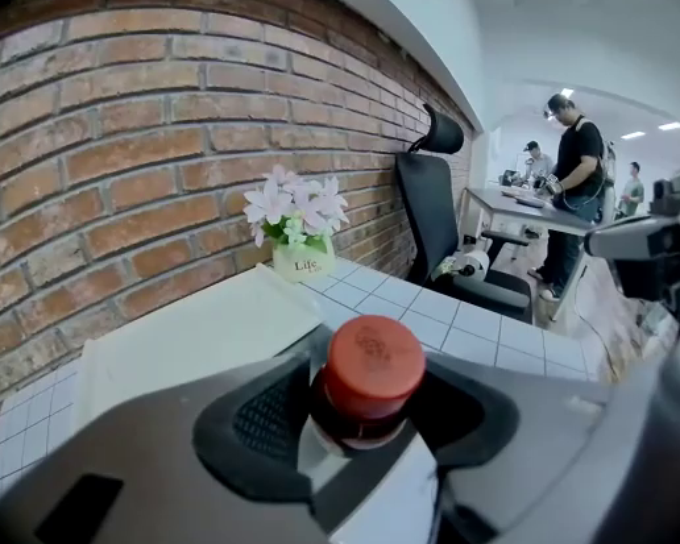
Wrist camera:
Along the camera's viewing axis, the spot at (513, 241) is 31.3in out.
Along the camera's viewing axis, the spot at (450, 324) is 10.1in out.
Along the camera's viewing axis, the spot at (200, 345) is 6.2in out.
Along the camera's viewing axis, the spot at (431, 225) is 29.3in out.
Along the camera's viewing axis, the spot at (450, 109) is 40.3in out.
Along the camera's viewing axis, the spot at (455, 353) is 8.5in out.
